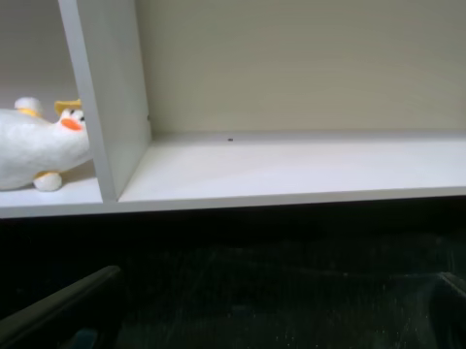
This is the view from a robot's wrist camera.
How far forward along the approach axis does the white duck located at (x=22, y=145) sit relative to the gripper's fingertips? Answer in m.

0.184m

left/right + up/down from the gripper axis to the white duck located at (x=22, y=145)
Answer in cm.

left by 23.2cm; down by 3.5cm

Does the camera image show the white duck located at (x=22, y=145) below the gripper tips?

no

